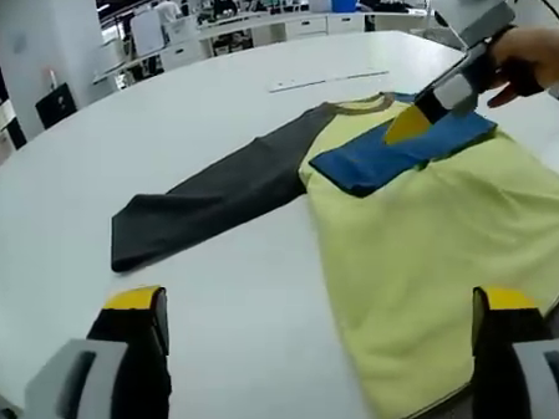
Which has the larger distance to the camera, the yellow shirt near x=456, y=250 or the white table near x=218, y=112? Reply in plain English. Between the yellow shirt near x=456, y=250 and the white table near x=218, y=112, the greater distance from the camera belongs to the white table.
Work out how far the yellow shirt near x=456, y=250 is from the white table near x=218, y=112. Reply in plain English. The yellow shirt near x=456, y=250 and the white table near x=218, y=112 sit about 0.489 metres from each other.
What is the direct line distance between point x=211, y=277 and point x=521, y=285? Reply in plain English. The Euclidean distance from point x=211, y=277 to point x=521, y=285 measures 0.284 metres.
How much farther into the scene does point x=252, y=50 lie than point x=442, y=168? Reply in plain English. The extra depth of point x=252, y=50 over point x=442, y=168 is 0.646 metres.
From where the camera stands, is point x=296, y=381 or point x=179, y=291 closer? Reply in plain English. In the depth comparison of point x=296, y=381 and point x=179, y=291, the closer one is point x=296, y=381.
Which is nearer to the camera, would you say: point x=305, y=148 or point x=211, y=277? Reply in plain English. Between point x=211, y=277 and point x=305, y=148, the nearer to the camera turns out to be point x=211, y=277.
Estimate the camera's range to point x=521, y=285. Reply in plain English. The distance between the lens and point x=521, y=285 is 0.150 metres.
